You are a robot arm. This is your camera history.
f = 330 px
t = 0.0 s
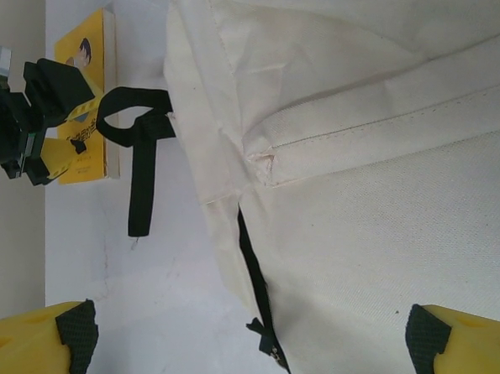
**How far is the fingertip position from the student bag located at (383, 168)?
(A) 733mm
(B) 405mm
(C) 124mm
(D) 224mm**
(C)

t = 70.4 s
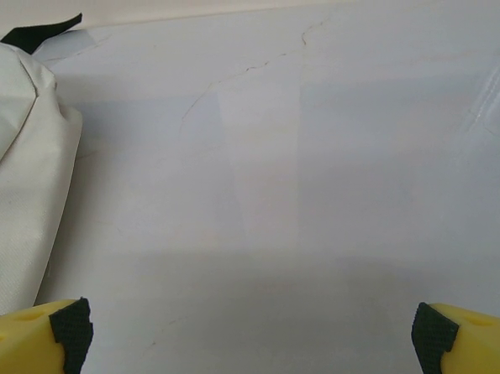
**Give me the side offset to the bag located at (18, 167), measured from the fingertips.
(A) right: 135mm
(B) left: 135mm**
(B)

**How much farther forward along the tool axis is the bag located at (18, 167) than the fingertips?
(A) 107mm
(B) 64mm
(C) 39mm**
(A)

